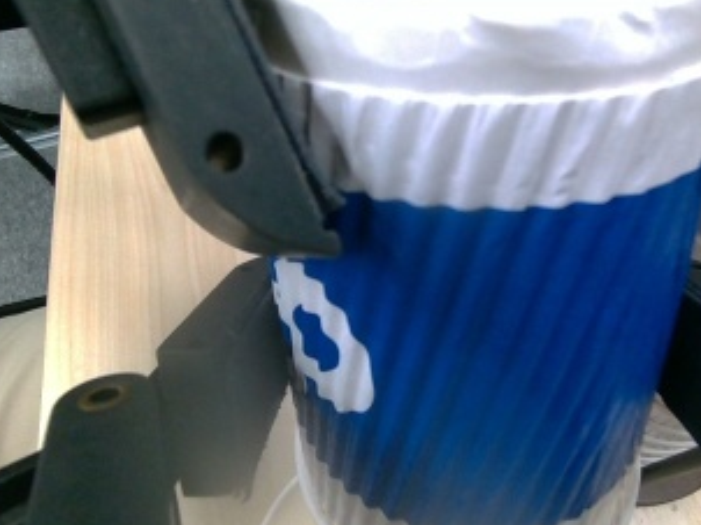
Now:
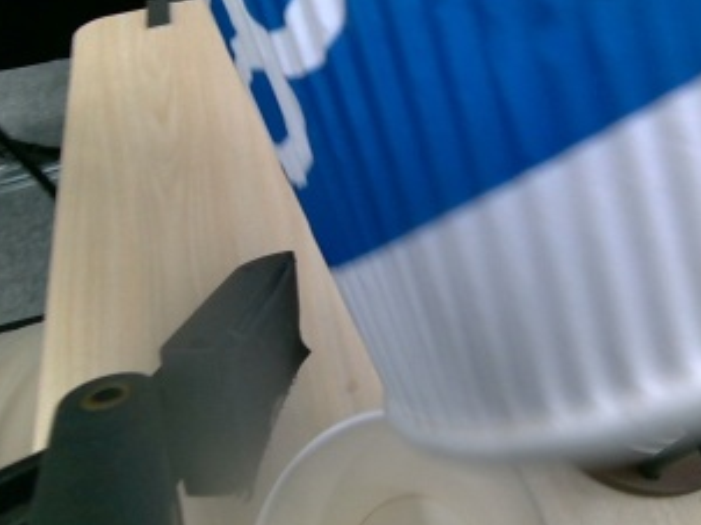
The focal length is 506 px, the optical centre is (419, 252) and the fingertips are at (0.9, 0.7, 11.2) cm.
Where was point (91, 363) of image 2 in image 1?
[91, 363]
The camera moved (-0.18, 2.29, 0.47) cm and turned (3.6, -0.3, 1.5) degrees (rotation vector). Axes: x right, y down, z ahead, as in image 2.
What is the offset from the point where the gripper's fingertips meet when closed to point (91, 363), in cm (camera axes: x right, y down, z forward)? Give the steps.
Match in image 1: (91, 363)
Lens distortion: small
With the camera's turn undone = (91, 363) rotated by (-3.6, 0.3, -1.5) degrees = (93, 405)
Shift in y = 405 - 363 = 42 px
Pixels from centre = 405 - 252 = 153 px
Depth = (focal length · move down - pixels from centre · move ahead) / shift = (506 · 2.29 - 153 · 0.47) / 42 = (1158.74 - 71.91) / 42 = 1086.83 / 42 = 25.9 cm
Right of the camera ≈ -16.9 cm
Down from the camera ≈ 5.8 cm
From the fingertips = (right, down, depth) - fingertips = (-16.9, 5.8, 25.9) - (0.9, 0.7, 11.2) = (-17.8, 5.1, 14.7) cm
If I closed now, would that point be between the fingertips? no
